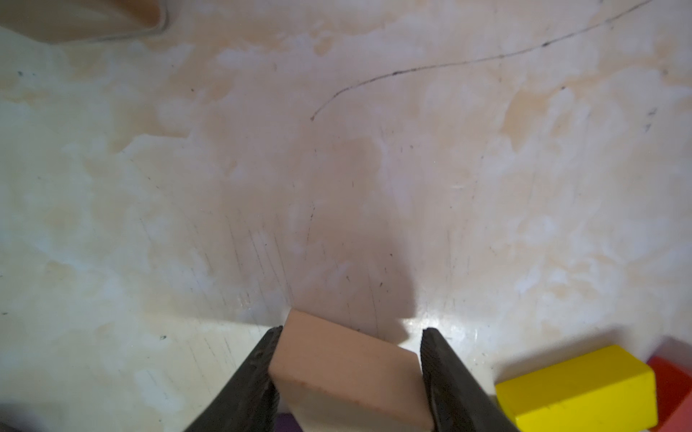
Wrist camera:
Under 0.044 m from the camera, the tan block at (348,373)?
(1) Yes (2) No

(2) No

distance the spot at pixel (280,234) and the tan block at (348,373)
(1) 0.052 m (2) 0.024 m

(1) 0.052 m

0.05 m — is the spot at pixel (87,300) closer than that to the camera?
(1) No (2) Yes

(1) No

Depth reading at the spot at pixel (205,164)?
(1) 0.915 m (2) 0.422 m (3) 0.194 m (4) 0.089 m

(4) 0.089 m

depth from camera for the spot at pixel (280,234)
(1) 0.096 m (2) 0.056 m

(1) 0.096 m

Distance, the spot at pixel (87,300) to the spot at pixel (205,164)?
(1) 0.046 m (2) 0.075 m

(2) 0.075 m

